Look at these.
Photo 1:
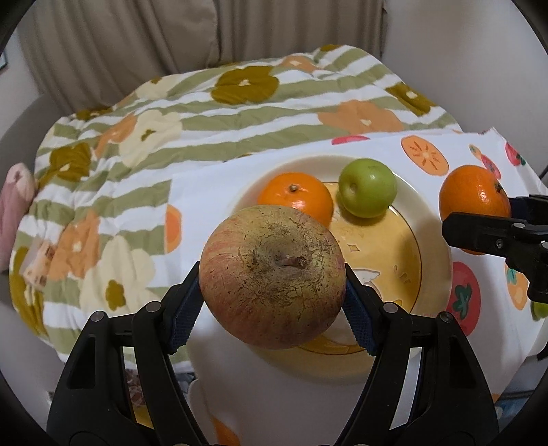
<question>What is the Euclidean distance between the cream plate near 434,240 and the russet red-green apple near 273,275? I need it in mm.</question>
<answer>Estimated: 165 millimetres.</answer>
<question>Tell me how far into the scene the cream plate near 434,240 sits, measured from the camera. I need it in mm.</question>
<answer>Approximately 147 millimetres.</answer>
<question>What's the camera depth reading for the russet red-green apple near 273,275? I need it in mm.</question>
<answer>Depth: 73 millimetres.</answer>
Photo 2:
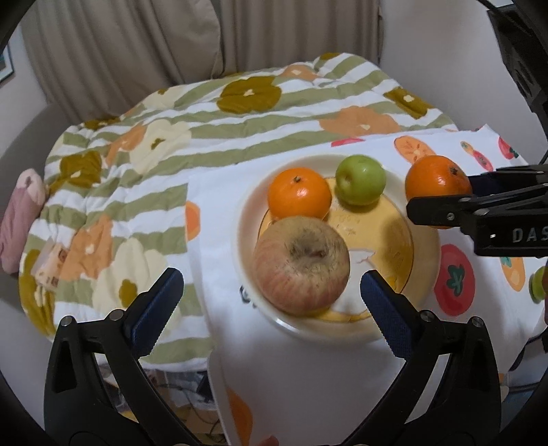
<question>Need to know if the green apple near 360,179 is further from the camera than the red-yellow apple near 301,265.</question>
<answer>yes</answer>
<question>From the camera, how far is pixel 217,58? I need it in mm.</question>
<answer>It's roughly 819 millimetres from the lens.</answer>
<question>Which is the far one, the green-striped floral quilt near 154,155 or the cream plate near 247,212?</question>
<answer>The more distant is the green-striped floral quilt.</answer>
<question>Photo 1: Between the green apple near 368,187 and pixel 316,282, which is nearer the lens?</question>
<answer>Going with pixel 316,282.</answer>
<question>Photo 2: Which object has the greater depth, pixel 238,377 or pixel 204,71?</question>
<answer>Pixel 204,71 is the farther one.</answer>
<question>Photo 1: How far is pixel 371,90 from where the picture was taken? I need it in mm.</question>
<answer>631 millimetres, roughly.</answer>
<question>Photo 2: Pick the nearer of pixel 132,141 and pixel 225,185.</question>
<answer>Pixel 225,185 is closer to the camera.</answer>
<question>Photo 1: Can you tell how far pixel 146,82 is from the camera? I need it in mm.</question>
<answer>Looks like 815 millimetres.</answer>
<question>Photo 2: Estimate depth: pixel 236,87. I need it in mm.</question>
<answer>Pixel 236,87 sits about 784 millimetres away.</answer>
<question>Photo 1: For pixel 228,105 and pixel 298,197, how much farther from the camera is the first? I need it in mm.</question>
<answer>517 millimetres, approximately.</answer>
